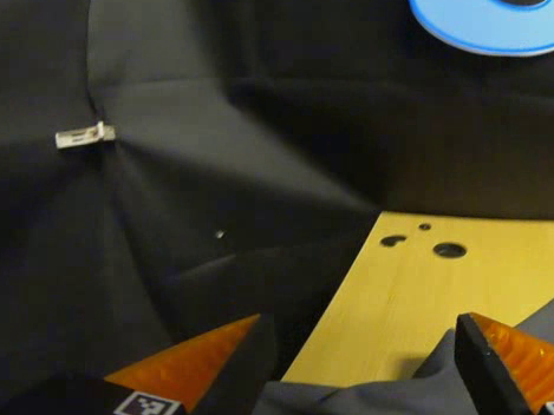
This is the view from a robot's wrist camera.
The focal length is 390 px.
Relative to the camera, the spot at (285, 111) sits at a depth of 58.9 cm.
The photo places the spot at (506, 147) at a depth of 50.5 cm.
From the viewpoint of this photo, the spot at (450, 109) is 49.7 cm away.
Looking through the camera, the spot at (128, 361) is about 53.1 cm away.
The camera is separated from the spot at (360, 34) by 47.5 cm.
